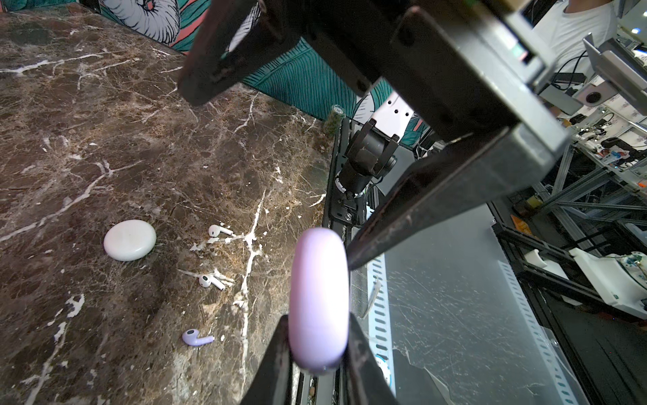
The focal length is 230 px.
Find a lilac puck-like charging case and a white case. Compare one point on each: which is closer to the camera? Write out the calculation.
Lilac puck-like charging case: pixel (318, 301), depth ≈ 7.3 cm
White case: pixel (130, 240), depth ≈ 27.1 cm
Depths: 7.3 < 27.1
Closer: lilac puck-like charging case
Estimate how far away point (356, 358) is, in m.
0.07
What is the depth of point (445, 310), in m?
0.41
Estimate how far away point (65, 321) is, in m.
0.22
